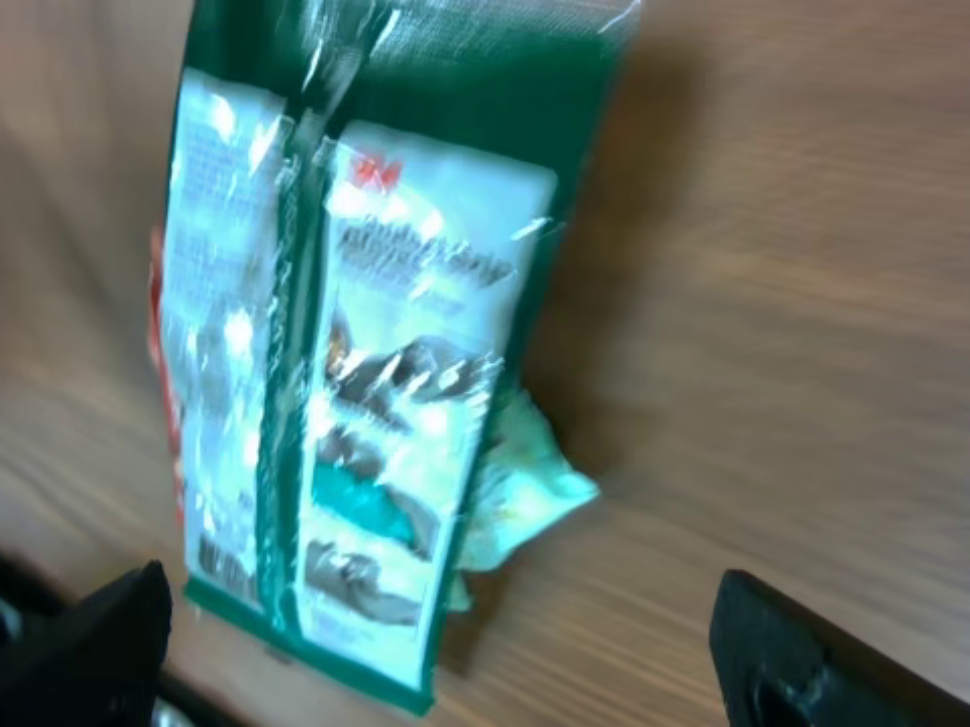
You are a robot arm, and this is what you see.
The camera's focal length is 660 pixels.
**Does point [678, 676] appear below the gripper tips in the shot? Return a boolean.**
True.

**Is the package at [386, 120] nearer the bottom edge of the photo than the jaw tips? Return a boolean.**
False.

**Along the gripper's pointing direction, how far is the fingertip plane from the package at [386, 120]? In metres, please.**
0.115 metres in the pointing direction.

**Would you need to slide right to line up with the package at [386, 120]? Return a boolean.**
false

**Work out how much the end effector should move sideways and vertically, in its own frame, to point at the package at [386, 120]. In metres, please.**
Go 0.015 metres left and 0.057 metres up.

